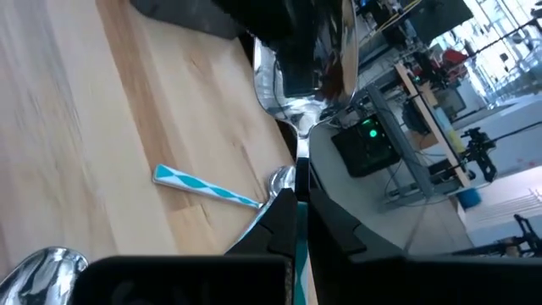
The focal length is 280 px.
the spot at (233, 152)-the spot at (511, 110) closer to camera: spot at (233, 152)
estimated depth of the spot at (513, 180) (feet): 11.9
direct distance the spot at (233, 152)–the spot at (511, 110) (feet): 12.6
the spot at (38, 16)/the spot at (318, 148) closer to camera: spot at (38, 16)
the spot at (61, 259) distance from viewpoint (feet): 0.5
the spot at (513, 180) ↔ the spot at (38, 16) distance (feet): 15.9
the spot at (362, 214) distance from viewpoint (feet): 8.1
